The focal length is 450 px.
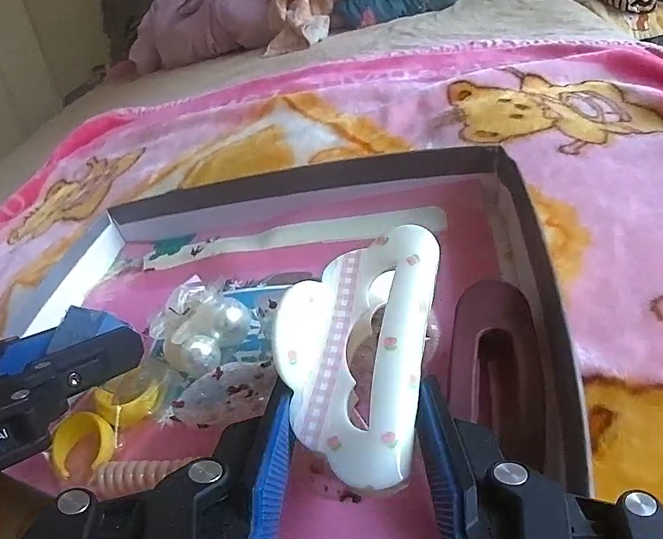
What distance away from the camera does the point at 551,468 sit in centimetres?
11.4

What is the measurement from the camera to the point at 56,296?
0.273 meters

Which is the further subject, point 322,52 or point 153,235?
point 322,52

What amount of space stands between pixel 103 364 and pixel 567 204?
0.262m

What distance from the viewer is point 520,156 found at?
0.300m

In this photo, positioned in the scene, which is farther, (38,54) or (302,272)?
(38,54)

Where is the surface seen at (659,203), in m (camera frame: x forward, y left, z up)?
(0.222, -0.205, 0.043)

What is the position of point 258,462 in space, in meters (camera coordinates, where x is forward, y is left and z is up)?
(0.081, 0.015, -0.038)

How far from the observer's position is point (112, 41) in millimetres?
1932

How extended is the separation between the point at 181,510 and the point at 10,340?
0.561 feet

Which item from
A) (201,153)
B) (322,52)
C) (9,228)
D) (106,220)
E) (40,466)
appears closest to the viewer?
(40,466)

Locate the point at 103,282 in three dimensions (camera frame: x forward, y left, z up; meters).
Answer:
(0.313, 0.177, -0.009)

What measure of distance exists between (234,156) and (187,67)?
39.30 inches

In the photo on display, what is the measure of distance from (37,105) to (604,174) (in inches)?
119.95

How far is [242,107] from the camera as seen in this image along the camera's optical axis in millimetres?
527

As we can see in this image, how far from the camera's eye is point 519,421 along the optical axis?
130mm

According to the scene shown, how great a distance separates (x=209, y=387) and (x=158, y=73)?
144.0cm

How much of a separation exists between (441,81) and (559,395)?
0.434 meters

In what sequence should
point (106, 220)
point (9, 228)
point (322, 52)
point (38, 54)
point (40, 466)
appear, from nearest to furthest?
point (40, 466) → point (106, 220) → point (9, 228) → point (322, 52) → point (38, 54)

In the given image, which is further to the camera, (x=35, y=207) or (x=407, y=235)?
(x=35, y=207)

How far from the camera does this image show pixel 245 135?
0.473m

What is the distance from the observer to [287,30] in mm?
955

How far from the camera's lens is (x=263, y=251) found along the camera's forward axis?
281mm
